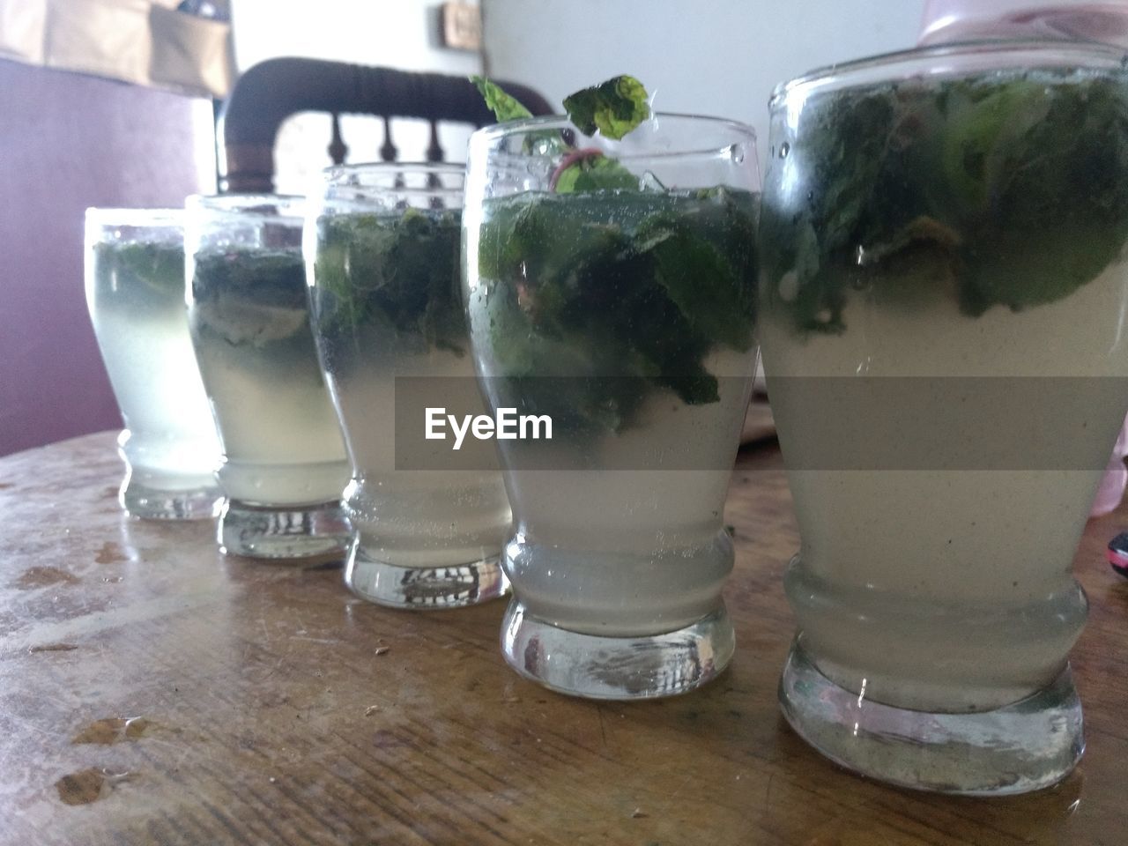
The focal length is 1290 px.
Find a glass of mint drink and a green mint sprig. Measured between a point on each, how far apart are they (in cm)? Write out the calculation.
Glass of mint drink: pixel (616, 386), depth: about 27.9 cm
Green mint sprig: pixel (588, 117), depth: about 28.1 cm
Gap in the image plane: about 5.9 cm
Depth gap = 28.1 - 27.9 = 0.2 cm
Total distance = sqrt(gap in the image plane^2 + depth gap^2) = sqrt(5.9^2 + 0.2^2) = 5.9 cm
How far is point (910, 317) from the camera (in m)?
0.237
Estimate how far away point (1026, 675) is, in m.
0.249
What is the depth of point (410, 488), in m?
0.351
